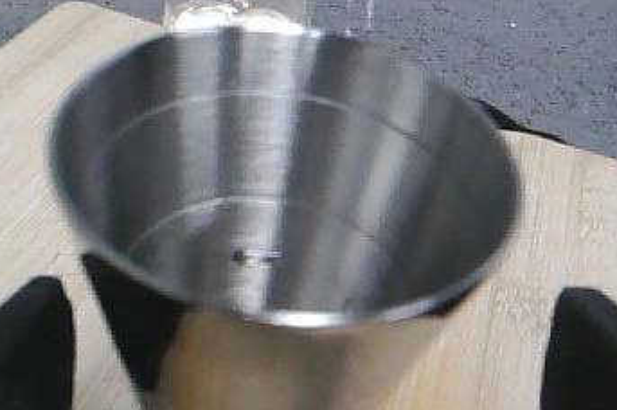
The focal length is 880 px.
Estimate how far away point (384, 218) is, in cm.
11.4
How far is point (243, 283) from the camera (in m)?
0.122
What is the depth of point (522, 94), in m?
0.371
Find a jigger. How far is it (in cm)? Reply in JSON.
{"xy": [286, 204], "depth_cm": 11.9}
